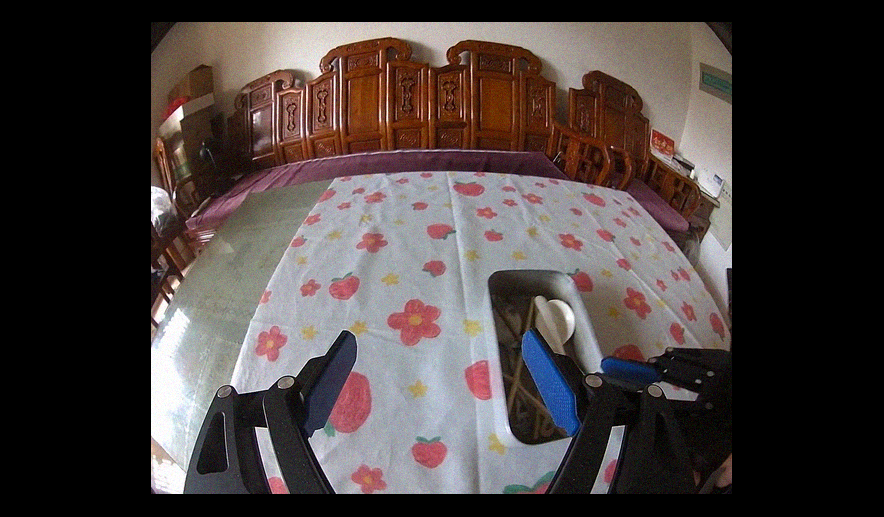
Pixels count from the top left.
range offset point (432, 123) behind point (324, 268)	751 mm
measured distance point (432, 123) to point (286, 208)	900 mm
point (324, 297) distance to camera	328 mm
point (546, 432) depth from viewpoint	188 mm
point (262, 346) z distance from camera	256 mm
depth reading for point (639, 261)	402 mm
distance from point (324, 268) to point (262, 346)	169 mm
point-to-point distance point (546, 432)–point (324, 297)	344 mm
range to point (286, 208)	532 mm
